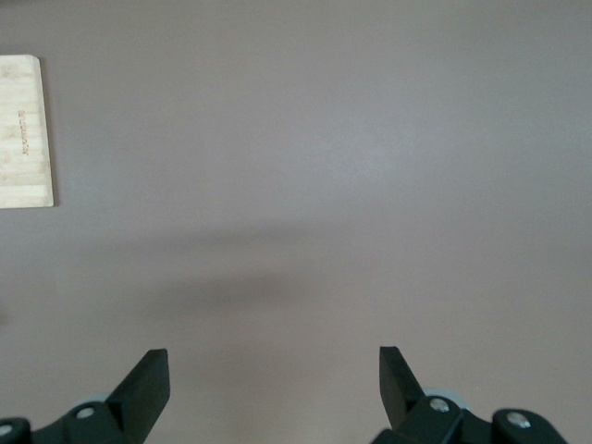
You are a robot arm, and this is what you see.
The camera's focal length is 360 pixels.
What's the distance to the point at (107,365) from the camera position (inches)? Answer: About 24.3 inches from the camera.
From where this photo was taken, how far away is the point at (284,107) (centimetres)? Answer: Depth: 56.8 centimetres.
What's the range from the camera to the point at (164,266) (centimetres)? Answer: Roughly 59.8 centimetres.
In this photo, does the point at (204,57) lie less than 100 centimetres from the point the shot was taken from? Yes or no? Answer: Yes
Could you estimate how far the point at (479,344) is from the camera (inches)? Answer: That's 23.6 inches.
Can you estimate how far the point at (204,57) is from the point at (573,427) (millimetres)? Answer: My estimate is 869 millimetres.
